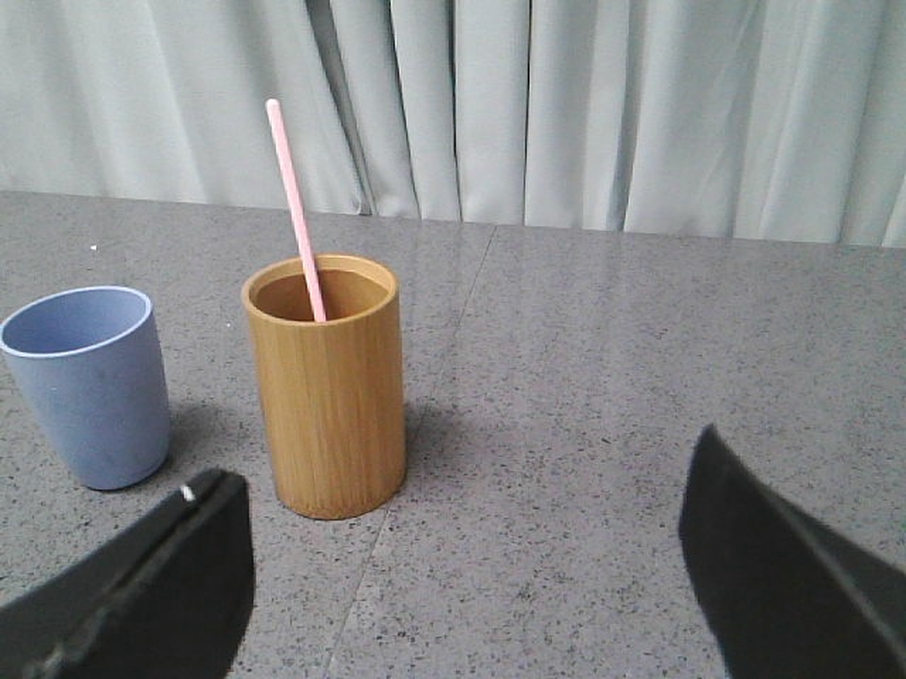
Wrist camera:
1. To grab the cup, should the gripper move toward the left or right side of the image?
left
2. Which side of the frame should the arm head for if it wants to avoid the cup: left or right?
right
